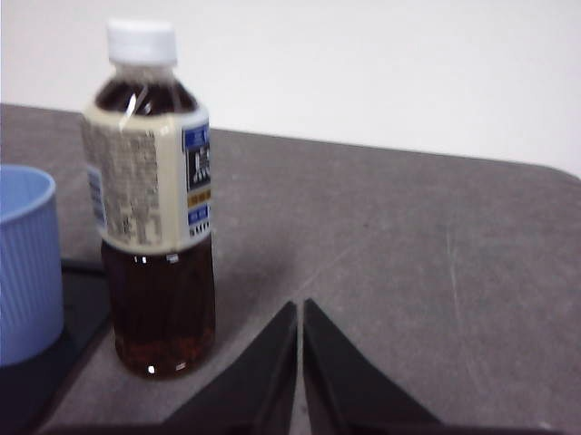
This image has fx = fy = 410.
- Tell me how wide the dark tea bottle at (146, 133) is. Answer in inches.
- approximately 2.3 in
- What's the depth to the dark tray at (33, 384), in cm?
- approximately 24.0 cm
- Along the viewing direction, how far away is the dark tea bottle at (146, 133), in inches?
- approximately 7.2 in
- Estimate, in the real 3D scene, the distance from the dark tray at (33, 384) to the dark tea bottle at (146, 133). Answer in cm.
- approximately 17.1 cm
